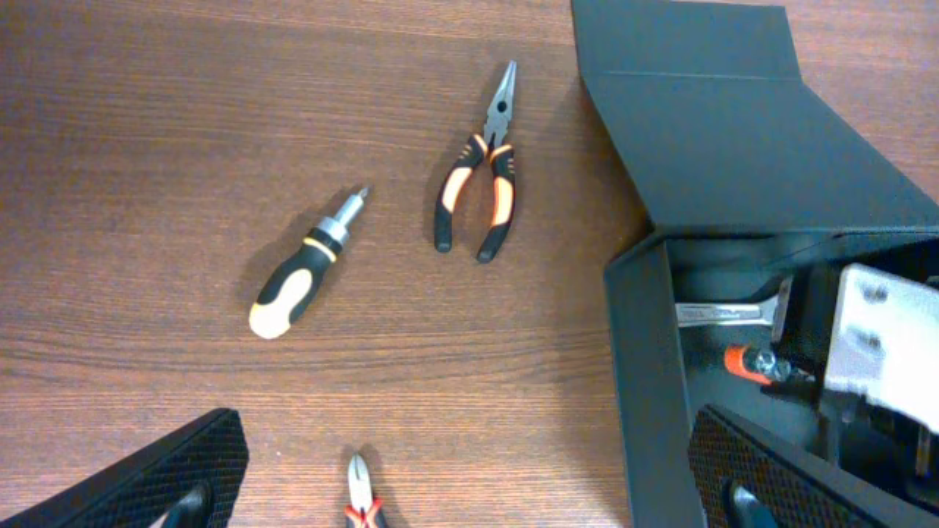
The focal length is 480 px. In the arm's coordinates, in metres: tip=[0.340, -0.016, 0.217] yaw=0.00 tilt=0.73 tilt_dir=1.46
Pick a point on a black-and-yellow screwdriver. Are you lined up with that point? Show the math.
Black-and-yellow screwdriver: pixel (301, 267)
Spot straight below the gripper: (433, 408)
Gap right in the image: about -0.085 m
Gap up in the image: about 0.084 m
Image right, in the arm's axes = (cos(yaw), sin(yaw)) = (cos(0.00), sin(0.00)) = (1.000, 0.000)
Image up, in the arm's axes = (-sin(yaw), cos(yaw)) = (0.000, 1.000)
Move = gap right * image right + gap up * image up = -0.085 * (1.000, 0.000) + 0.084 * (0.000, 1.000) = (-0.085, 0.084) m
Target = tip + move = (0.340, -0.016) + (-0.085, 0.084) = (0.255, 0.068) m
Length of the move = sqrt((-0.085)^2 + 0.084^2) = 0.120 m
Lined up (within 0.02 m)? 0.120 >= 0.02, so no
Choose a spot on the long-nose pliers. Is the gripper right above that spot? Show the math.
Long-nose pliers: pixel (503, 187)
Spot straight below the gripper: (433, 408)
Gap right in the image: about 0.045 m
Gap up in the image: about 0.151 m
Image right, in the arm's axes = (cos(yaw), sin(yaw)) = (cos(0.00), sin(0.00)) = (1.000, 0.000)
Image up, in the arm's axes = (-sin(yaw), cos(yaw)) = (0.000, 1.000)
Move = gap right * image right + gap up * image up = 0.045 * (1.000, 0.000) + 0.151 * (0.000, 1.000) = (0.045, 0.151) m
Target = tip + move = (0.340, -0.016) + (0.045, 0.151) = (0.385, 0.135) m
Length of the move = sqrt(0.045^2 + 0.151^2) = 0.158 m
Lined up (within 0.02 m)? 0.158 >= 0.02, so no
